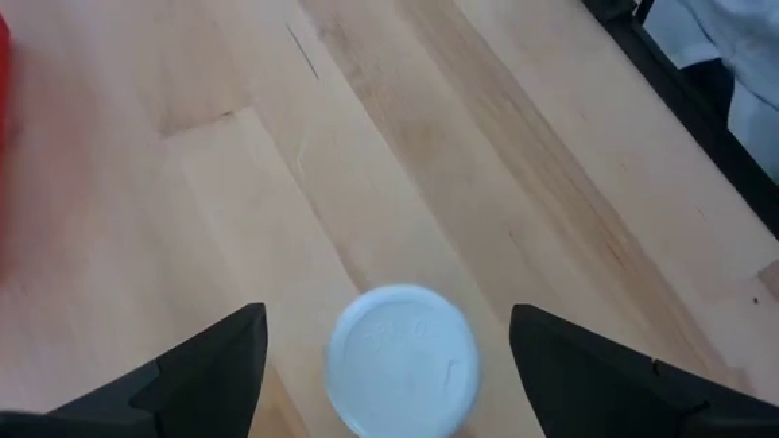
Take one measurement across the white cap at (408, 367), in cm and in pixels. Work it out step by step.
True size ≈ 3.8 cm
Edge pixels: (328, 367), (479, 367)
Size in the image = 479 - 328 = 151 px
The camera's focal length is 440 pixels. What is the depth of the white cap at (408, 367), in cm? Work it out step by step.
Depth = focal length * true size / size in the image = 440 * 3.8 / 151 = 11.1 cm
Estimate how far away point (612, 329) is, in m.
0.188
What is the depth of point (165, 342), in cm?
17.0
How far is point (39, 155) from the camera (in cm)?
18.6
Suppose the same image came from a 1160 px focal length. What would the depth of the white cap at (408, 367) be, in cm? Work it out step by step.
Depth = focal length * true size / size in the image = 1160 * 3.8 / 151 = 29.2 cm
